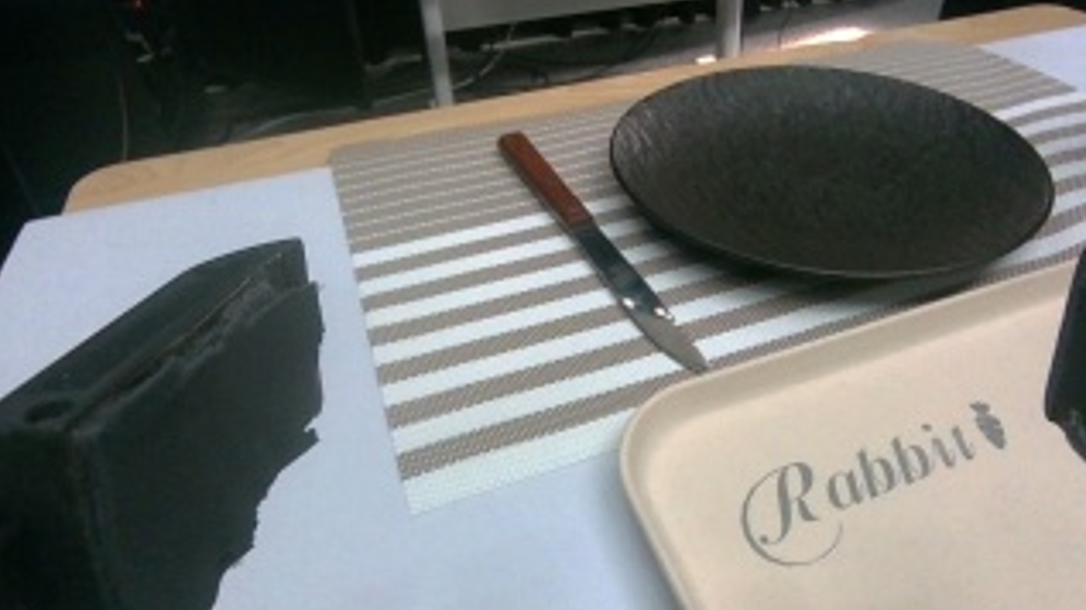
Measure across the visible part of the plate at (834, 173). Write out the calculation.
Physical size ≈ 20.2 cm
Edges: (610, 154), (1054, 191)
Size in pixels = √((1054 − 610)² + (191 − 154)²) = 446 px
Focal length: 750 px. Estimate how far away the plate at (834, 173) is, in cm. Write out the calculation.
Distance from the camera = focal length × physical size / size in pixels = 750 × 20.2 / 446 = 34.0 cm
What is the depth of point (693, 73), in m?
0.561
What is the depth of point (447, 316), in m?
0.304
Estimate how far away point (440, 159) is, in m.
0.413
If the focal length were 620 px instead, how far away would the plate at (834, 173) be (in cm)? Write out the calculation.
Distance from the camera = focal length × physical size / size in pixels = 620 × 20.2 / 446 = 28.1 cm
